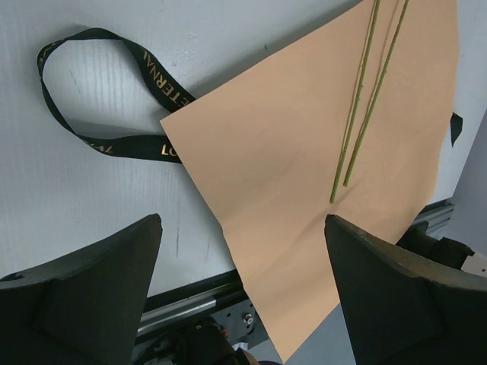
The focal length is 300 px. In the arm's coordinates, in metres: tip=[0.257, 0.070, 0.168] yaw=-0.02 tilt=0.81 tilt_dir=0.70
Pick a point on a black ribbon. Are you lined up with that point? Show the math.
Black ribbon: at (171, 95)
Where the gripper would land if it went straight down: (136, 154)
Gap right in the image ≈ 0.036 m
Gap up in the image ≈ 0.046 m
Image right, in the arm's axes = (cos(yaw), sin(yaw)) = (cos(-0.02), sin(-0.02)) = (1.000, -0.020)
Image up, in the arm's axes = (-sin(yaw), cos(yaw)) = (0.020, 1.000)
Move = gap right * image right + gap up * image up = 0.036 * (1.000, -0.020) + 0.046 * (0.020, 1.000) = (0.037, 0.045) m
New position = tip + move = (0.257, 0.070) + (0.037, 0.045) = (0.294, 0.115) m
Distance to move = sqrt(0.037^2 + 0.045^2) = 0.058 m
Lined up (within 0.02 m)? 0.058 >= 0.02, so no
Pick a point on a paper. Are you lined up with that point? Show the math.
Paper: at (257, 144)
Where the gripper would land if it went straight down: (136, 154)
Gap right in the image ≈ 0.128 m
Gap up in the image ≈ -0.010 m, ignoring height (the point only appears above the landing spot because of the viewpoint)
Image right, in the arm's axes = (cos(yaw), sin(yaw)) = (cos(-0.02), sin(-0.02)) = (1.000, -0.020)
Image up, in the arm's axes = (-sin(yaw), cos(yaw)) = (0.020, 1.000)
Move = gap right * image right + gap up * image up = 0.128 * (1.000, -0.020) + (-0.010) * (0.020, 1.000) = (0.128, -0.013) m
New position = tip + move = (0.257, 0.070) + (0.128, -0.013) = (0.385, 0.057) m
Distance to move = sqrt(0.128^2 + (-0.013)^2) = 0.129 m
Lined up (within 0.02 m)? 0.129 >= 0.02, so no
